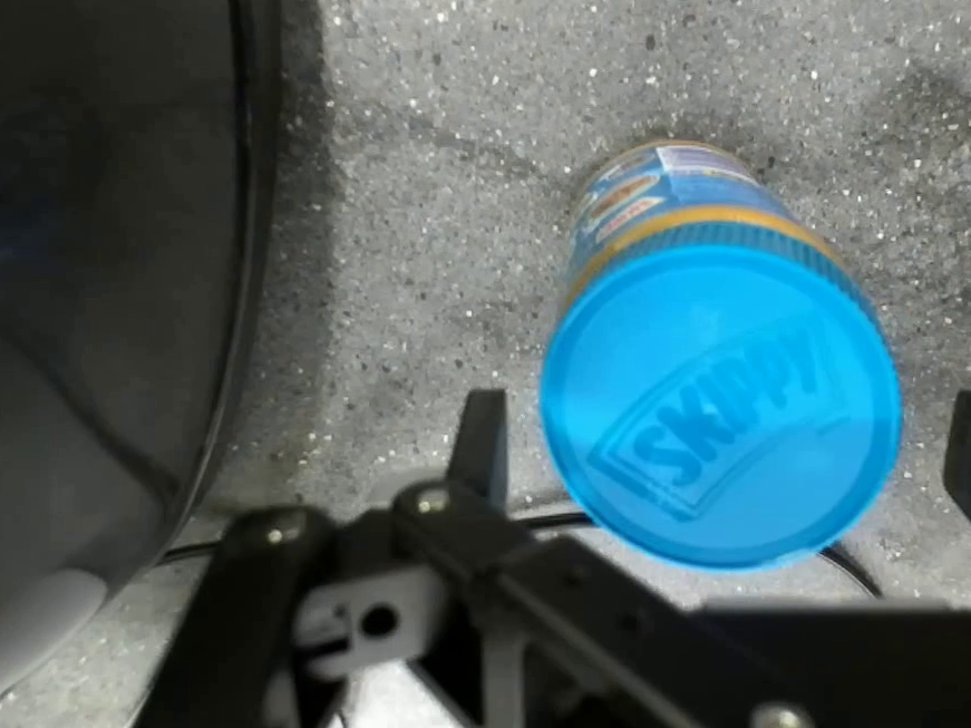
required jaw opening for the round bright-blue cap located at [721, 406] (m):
0.07
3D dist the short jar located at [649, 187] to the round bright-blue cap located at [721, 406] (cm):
7
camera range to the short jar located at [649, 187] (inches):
8
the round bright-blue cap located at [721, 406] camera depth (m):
0.16
